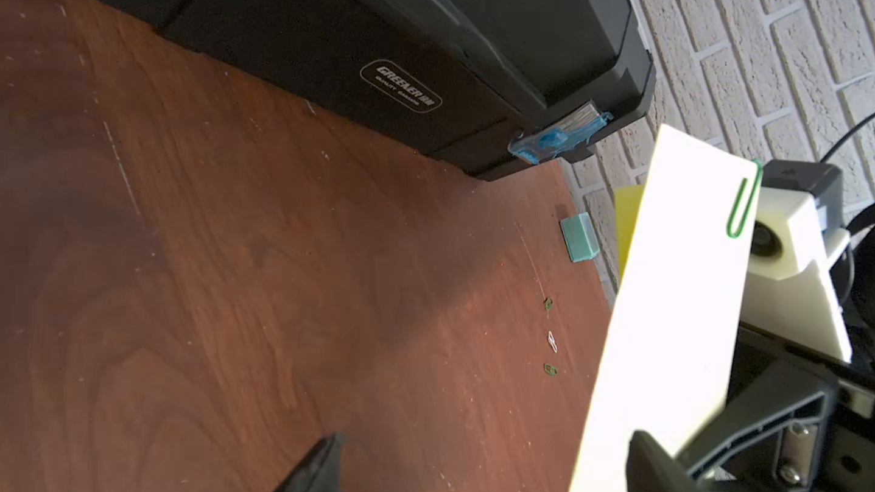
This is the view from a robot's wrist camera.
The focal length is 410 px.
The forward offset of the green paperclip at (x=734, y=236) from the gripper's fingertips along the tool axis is 7cm.
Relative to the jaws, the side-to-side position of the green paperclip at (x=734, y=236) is 9cm to the right.
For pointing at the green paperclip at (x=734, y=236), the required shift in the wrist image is up.
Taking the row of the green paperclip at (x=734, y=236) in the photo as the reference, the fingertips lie below it.
